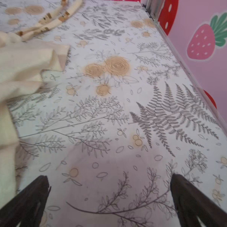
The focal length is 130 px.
To be level with the fern sheet at [145, 117], the gripper must still advance 3.4 inches.
Relative to the end effector, the fern sheet at [145, 117] falls on the right.
